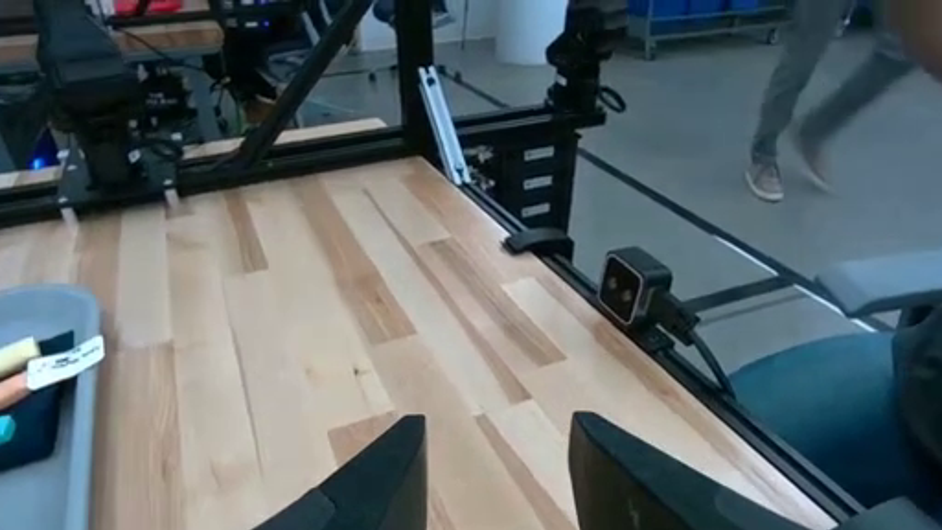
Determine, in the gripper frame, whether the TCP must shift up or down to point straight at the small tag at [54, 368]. down
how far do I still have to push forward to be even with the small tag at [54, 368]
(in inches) 10.5 inches
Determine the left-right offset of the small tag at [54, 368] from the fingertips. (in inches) 10.9 inches to the left
